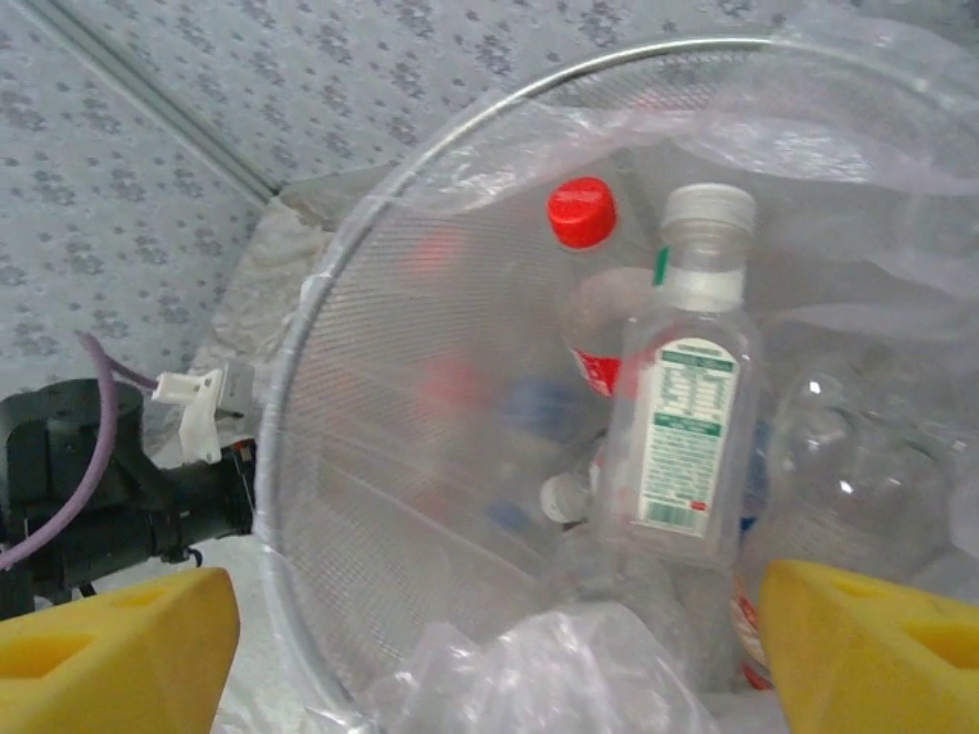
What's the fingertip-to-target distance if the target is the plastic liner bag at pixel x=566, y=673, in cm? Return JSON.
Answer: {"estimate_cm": 6.1}
